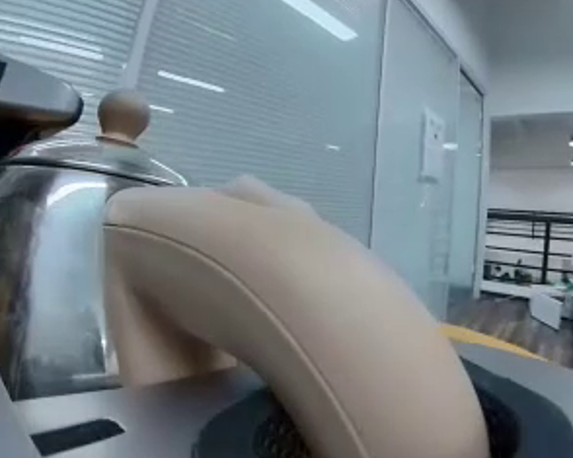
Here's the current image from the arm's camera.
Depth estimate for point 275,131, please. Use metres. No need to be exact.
About 1.06 metres

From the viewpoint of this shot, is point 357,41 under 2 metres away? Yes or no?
Yes

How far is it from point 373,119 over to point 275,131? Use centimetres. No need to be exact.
About 61 centimetres

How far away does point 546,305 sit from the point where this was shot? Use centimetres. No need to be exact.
About 195 centimetres

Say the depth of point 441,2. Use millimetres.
About 1698 millimetres

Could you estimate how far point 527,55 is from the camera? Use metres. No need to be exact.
About 2.21 metres

